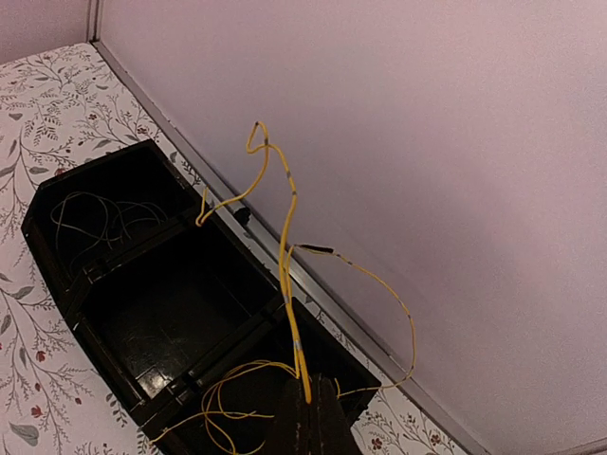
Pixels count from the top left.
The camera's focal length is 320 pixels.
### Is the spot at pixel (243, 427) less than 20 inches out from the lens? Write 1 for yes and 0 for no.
1

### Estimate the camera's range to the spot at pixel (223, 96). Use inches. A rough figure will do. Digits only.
16

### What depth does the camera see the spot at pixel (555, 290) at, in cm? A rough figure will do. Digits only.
23

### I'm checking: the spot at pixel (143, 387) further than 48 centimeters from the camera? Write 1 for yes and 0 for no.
0

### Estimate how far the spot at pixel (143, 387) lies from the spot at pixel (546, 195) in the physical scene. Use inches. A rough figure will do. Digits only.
15

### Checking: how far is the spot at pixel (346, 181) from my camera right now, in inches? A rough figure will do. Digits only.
13

